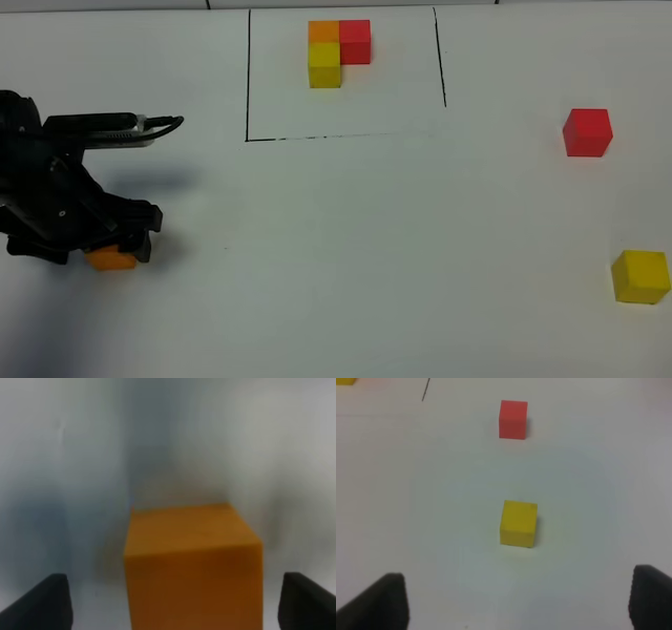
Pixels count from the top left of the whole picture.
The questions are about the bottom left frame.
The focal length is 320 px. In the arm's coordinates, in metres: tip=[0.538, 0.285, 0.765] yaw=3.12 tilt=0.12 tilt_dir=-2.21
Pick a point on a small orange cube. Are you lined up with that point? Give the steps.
Small orange cube: pixel (192, 561)
Going straight down, the gripper lands at: (179, 583)
Gap right in the image ≈ 0.002 m
Gap up in the image ≈ 0.023 m
Image right, in the arm's axes = (cos(yaw), sin(yaw)) = (cos(3.12), sin(3.12)) = (-1.000, 0.022)
Image up, in the arm's axes = (-sin(yaw), cos(yaw)) = (-0.022, -1.000)
Move = gap right × image right + gap up × image up = 0.002 × (-1.000, 0.022) + 0.023 × (-0.022, -1.000) = (-0.003, -0.023) m
Goal = tip + move = (0.538, 0.285) + (-0.003, -0.023) = (0.535, 0.262) m
Length of the move = √((-0.003)² + (-0.023)²) = 0.023 m
Lined up (within 0.02 m)? 0.023 ≥ 0.02, so no
